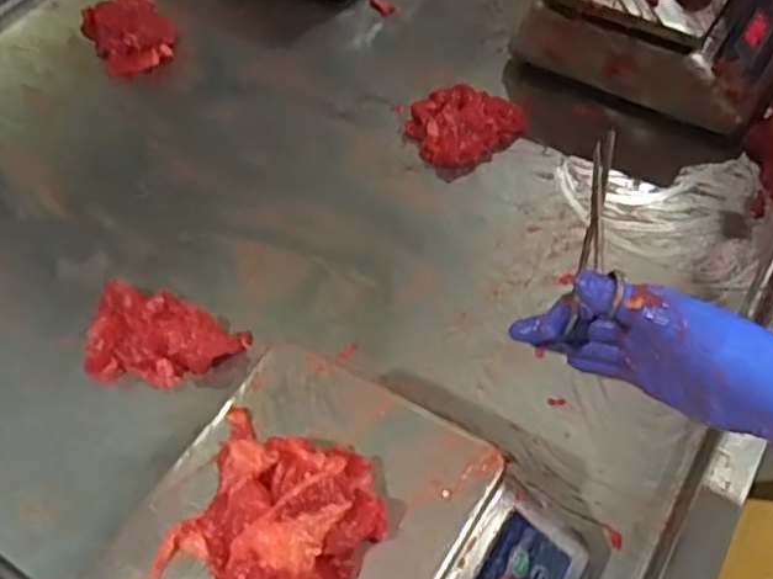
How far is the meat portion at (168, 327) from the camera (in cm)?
67.0
